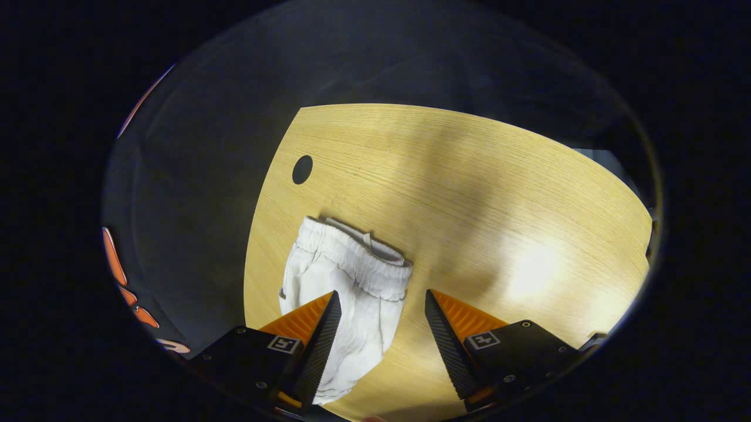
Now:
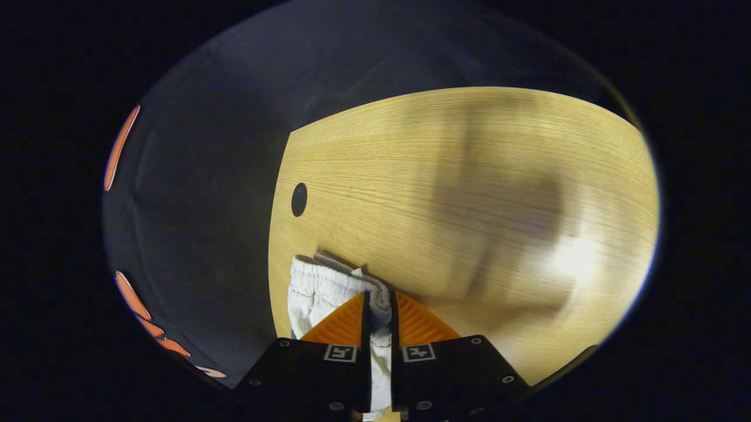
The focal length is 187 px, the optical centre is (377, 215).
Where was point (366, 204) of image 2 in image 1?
[370, 184]
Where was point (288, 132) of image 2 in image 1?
[298, 107]
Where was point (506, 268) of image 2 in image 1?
[467, 243]
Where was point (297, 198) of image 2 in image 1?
[299, 168]
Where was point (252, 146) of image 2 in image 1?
[264, 114]
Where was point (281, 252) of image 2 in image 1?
[271, 216]
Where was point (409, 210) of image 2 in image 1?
[405, 194]
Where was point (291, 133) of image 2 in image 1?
[301, 109]
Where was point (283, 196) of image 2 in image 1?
[283, 164]
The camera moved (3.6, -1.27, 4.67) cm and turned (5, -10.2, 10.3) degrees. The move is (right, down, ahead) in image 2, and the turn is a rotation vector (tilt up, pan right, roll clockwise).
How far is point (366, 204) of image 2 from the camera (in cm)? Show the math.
In image 1: (370, 184)
Lens distortion: small
Corrected for the turn = (370, 184) rotated by (-5, 10.2, -10.3) degrees = (399, 199)
Parallax in x = 399 - 366 = 33 px
Pixels from centre = 399 - 377 = 22 px
Depth = (focal length * move right - pixels from centre * move ahead) / parallax = (187 * 3.6 - 22 * 4.67) / 33 = (673.2 - 102.74) / 33 = 570.46 / 33 = 17.3 cm
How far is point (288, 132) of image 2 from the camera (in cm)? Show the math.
In image 1: (298, 107)
Lens distortion: too large to triangulate
Estimated depth ≈ 34.9 cm
